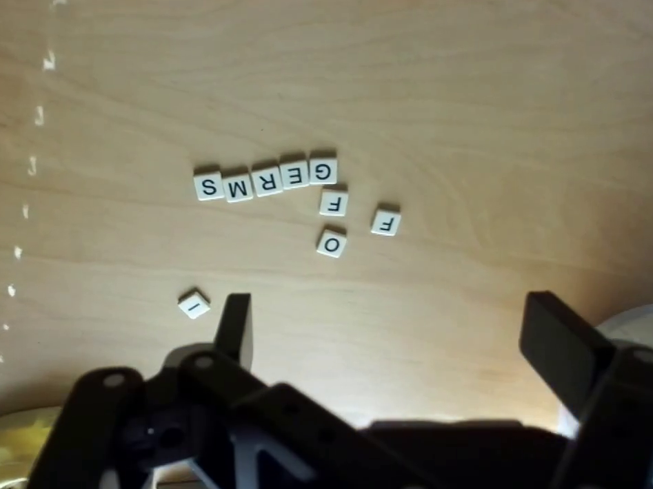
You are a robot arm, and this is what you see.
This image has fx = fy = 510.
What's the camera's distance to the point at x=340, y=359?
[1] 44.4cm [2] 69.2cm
[1]

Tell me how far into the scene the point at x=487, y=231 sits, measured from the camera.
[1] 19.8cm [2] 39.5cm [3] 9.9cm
[2]

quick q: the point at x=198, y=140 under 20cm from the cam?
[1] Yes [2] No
[2]

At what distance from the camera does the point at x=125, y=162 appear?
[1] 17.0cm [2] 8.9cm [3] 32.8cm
[3]

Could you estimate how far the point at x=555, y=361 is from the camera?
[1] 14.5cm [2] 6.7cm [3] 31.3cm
[1]

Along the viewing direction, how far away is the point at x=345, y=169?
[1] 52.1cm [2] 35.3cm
[2]

